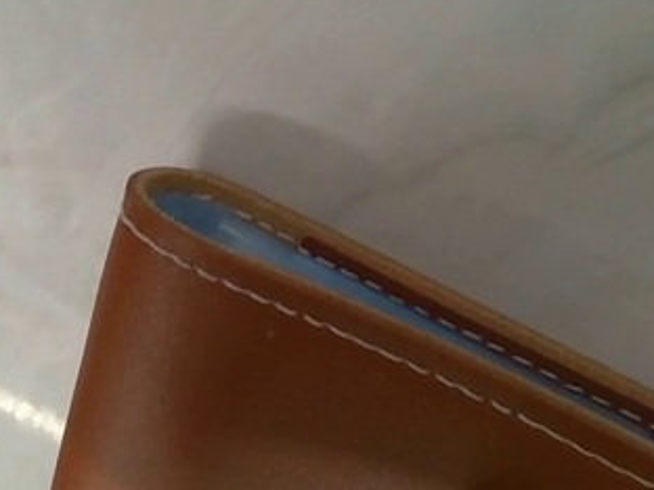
How far away from the viewer does the card holder at pixel 296,424 sit (m)?
Approximately 0.092 m
What distance is the spot at 319,126 from the camera at (m)?
Approximately 0.094 m
Next, the distance between the spot at 254,317 and the spot at 319,126. Use m.
Approximately 0.023 m
Quick one: depth of the spot at 296,453 (m)?
Approximately 0.094 m
Depth estimate for the spot at 640,436, please. Use m.
Approximately 0.085 m
please estimate depth for the spot at 541,380
Use m.
Approximately 0.088 m
Say how far the spot at 541,380 is from the card holder at pixel 296,424. Use m.
Approximately 0.027 m
Judging from the image, how far is the spot at 640,436 from the spot at 296,453 (m)?
Approximately 0.036 m
